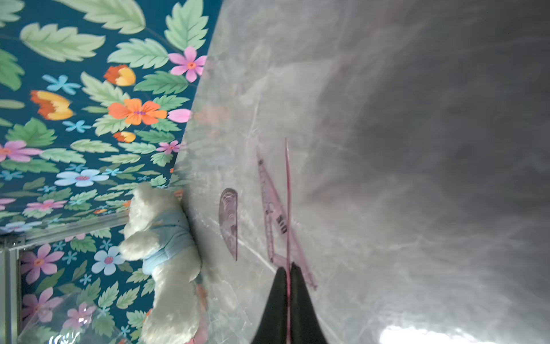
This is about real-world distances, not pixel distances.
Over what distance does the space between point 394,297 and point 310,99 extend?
5.23 inches

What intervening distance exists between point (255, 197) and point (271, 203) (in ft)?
0.096

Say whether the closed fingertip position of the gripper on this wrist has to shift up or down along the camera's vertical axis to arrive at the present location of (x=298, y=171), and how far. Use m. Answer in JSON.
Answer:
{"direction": "up", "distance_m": 0.047}

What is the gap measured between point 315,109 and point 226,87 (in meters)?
0.144

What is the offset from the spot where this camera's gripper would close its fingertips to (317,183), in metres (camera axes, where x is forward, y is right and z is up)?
(0.055, 0.026, 0.039)

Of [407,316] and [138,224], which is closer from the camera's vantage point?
[407,316]

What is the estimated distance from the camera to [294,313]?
6.6 cm

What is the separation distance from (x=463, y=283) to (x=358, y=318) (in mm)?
74

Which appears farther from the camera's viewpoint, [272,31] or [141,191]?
[141,191]

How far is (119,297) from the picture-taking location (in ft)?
2.239

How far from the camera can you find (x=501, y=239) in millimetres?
80

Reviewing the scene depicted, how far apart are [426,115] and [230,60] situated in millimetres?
206

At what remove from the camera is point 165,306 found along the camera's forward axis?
30.7cm

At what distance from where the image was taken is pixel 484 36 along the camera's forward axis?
7.7 centimetres

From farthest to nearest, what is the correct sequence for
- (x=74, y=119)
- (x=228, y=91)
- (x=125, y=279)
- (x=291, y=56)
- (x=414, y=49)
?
(x=125, y=279) → (x=74, y=119) → (x=228, y=91) → (x=291, y=56) → (x=414, y=49)

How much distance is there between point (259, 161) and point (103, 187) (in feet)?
1.877

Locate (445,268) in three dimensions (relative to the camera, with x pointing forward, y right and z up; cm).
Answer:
(9.6, 8.0, -4.7)

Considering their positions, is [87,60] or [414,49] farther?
[87,60]

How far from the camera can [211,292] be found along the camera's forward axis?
396 mm

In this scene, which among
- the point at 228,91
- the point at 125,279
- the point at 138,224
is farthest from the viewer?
the point at 125,279

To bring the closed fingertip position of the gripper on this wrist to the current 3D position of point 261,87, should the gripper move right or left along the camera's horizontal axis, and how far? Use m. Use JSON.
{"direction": "left", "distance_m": 0.023}

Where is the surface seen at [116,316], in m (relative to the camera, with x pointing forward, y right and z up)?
(0.660, -0.576, -0.478)

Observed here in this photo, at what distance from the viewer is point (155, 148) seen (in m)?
0.462

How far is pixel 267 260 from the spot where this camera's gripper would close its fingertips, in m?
0.133

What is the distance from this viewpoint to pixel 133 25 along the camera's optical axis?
226 millimetres

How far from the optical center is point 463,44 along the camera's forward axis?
0.081m

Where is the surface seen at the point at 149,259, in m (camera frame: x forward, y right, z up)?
(0.364, -0.256, -0.163)
